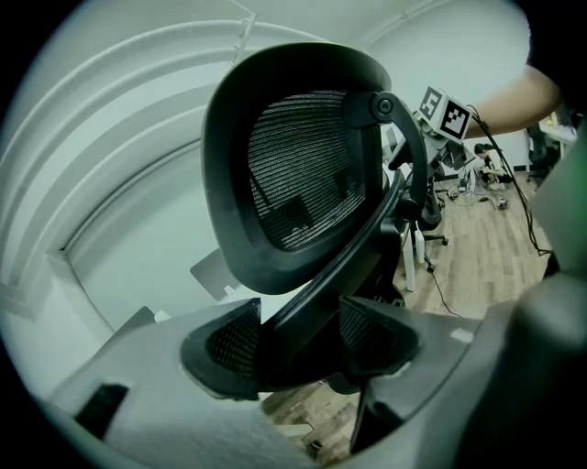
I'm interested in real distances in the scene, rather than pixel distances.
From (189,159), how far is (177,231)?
1.723 ft

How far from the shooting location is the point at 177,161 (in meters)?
0.746

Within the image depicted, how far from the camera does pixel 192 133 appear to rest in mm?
714

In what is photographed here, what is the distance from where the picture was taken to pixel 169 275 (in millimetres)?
721

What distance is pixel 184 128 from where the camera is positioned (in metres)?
0.640

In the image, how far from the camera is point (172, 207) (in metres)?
0.748

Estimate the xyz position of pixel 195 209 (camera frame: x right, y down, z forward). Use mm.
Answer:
(-697, -168, 834)

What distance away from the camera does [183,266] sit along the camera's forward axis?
30.74 inches

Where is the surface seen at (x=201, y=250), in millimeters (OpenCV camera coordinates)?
(-660, 121, 852)

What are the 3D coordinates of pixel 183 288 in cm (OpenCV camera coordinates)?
(-77.7, 38.1, 76.8)

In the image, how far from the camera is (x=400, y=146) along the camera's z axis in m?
0.246

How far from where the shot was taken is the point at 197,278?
0.609 m

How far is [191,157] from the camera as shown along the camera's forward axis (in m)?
0.797

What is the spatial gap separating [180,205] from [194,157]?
1.242ft
